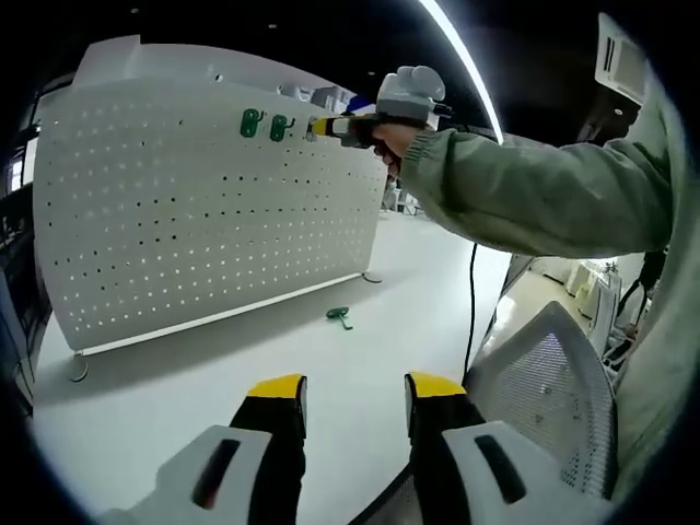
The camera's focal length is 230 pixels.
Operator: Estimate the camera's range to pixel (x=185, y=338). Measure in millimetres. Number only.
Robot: 278
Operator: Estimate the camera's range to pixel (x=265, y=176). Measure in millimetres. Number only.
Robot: 321
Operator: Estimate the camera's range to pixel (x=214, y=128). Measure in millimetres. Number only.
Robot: 227
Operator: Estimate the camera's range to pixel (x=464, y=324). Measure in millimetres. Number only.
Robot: 471
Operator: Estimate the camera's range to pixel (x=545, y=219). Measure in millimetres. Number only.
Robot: 158
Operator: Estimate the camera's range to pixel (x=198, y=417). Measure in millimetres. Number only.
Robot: 175
